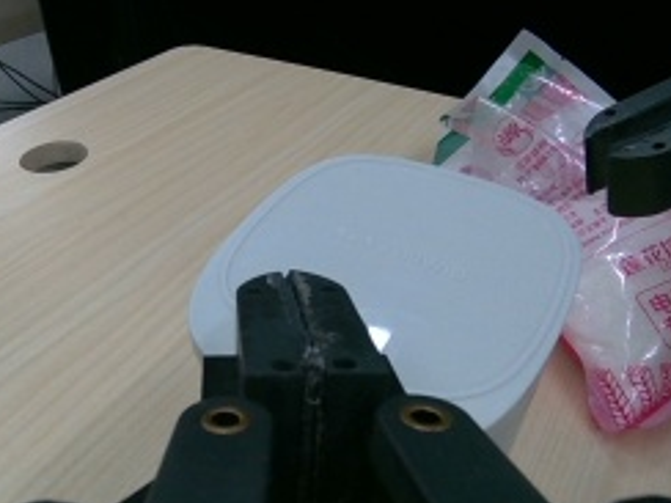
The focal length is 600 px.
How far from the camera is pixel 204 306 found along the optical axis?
0.412 feet

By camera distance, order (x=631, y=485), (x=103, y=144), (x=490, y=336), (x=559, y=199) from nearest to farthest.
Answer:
(x=490, y=336) → (x=631, y=485) → (x=559, y=199) → (x=103, y=144)

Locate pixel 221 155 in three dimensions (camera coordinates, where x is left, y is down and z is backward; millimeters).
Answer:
(83, -69, -426)

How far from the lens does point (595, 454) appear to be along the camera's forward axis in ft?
0.80

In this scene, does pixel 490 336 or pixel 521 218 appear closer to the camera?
pixel 490 336

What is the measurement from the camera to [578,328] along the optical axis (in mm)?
266

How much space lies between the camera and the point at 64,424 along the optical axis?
0.23 metres

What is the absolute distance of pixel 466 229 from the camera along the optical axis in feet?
0.50

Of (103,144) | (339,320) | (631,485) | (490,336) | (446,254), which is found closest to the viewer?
(339,320)

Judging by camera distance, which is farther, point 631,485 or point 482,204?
point 631,485

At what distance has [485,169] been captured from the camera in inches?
12.59

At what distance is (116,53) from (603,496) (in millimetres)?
1397

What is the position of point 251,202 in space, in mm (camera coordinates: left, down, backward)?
(54, -31, -376)

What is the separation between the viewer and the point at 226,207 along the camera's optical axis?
37.1cm

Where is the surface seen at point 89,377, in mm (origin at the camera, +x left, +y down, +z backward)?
(109, 56, -251)

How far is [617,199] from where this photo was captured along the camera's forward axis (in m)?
0.22

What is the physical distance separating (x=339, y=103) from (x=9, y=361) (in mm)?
344

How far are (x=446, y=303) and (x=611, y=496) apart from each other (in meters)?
0.15

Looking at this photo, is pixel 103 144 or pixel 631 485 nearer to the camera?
pixel 631 485

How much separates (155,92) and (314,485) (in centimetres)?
49.4

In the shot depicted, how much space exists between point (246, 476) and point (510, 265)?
9.4 centimetres

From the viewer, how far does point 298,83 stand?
0.54m

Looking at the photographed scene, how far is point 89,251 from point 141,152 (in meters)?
0.12
